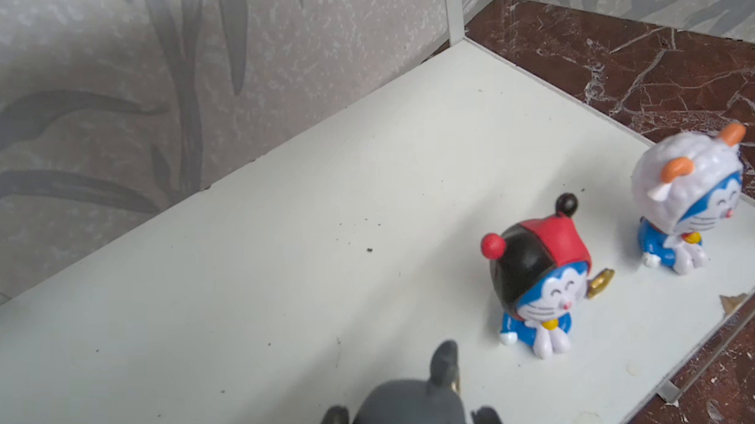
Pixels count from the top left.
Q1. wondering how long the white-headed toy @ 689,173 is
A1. 4.8 cm

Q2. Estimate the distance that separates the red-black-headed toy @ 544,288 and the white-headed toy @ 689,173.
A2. 5.6 cm

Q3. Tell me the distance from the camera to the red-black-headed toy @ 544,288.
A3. 11.4 cm

